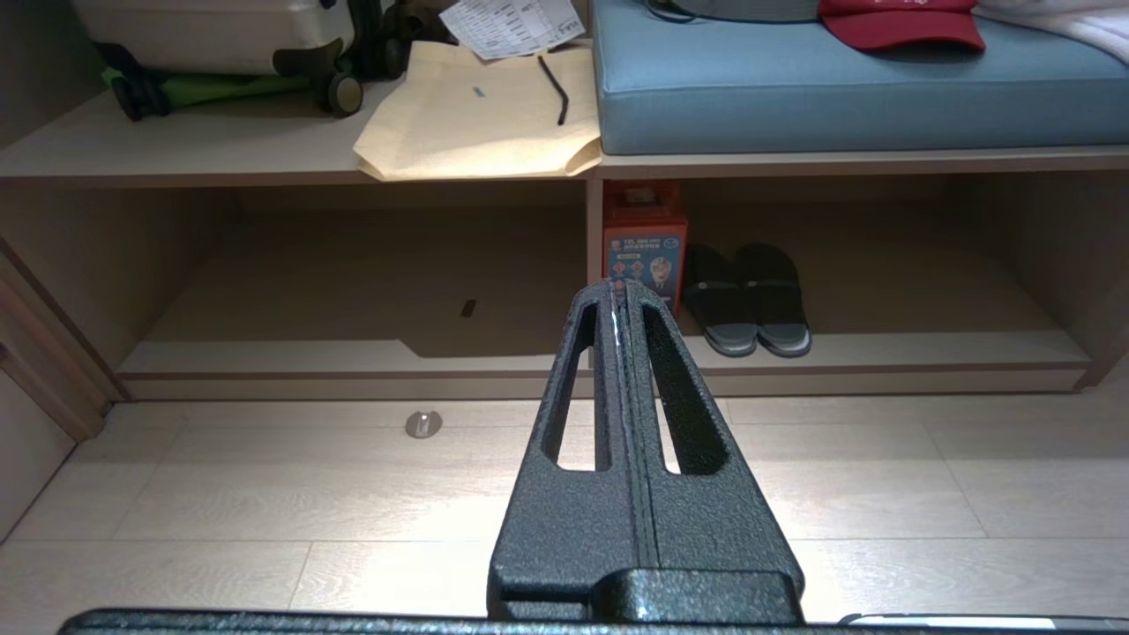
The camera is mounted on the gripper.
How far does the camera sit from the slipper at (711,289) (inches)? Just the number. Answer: 39.3
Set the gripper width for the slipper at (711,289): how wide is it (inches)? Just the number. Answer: 3.9
